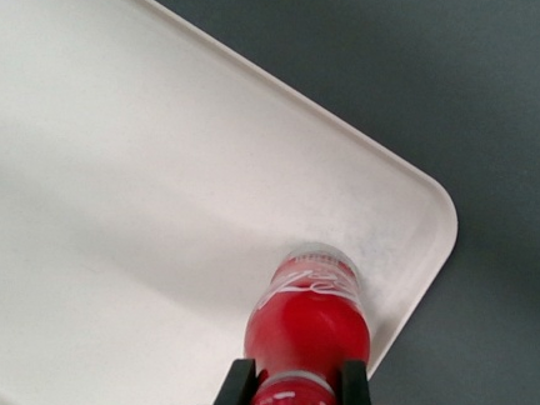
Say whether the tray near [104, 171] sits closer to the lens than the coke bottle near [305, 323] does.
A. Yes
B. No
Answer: B
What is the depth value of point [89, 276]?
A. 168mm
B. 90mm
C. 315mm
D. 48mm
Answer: C
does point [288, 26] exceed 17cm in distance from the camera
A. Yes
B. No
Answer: A
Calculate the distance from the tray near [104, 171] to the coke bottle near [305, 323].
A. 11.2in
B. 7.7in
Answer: B
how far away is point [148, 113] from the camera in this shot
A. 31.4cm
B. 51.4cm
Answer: A
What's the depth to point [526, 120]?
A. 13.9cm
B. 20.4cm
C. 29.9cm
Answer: C
